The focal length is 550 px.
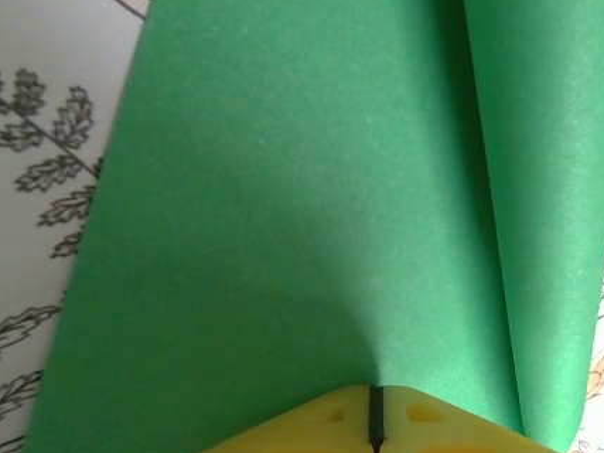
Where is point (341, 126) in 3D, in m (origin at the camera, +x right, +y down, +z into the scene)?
(0.005, -0.012, 0.068)

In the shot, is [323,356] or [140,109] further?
[323,356]

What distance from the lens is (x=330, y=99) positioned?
6.6cm

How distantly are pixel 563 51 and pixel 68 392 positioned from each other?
0.069m

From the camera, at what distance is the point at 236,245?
69 mm

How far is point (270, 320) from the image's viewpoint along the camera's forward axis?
0.076 metres

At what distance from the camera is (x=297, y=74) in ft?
0.207

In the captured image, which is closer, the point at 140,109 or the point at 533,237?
the point at 140,109

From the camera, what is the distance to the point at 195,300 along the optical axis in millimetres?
69

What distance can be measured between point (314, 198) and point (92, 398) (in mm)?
36

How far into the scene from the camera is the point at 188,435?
0.078m

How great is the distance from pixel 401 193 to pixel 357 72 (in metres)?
0.019

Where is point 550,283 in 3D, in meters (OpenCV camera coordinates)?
(0.039, 0.009, 0.084)

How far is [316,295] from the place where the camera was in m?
0.078

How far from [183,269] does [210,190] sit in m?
0.010

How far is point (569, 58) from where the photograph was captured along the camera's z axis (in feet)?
0.192

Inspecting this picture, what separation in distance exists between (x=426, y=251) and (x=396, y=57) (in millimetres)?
31

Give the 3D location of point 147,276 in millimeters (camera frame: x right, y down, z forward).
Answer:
(-17, 6, 66)

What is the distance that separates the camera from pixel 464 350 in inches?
3.86
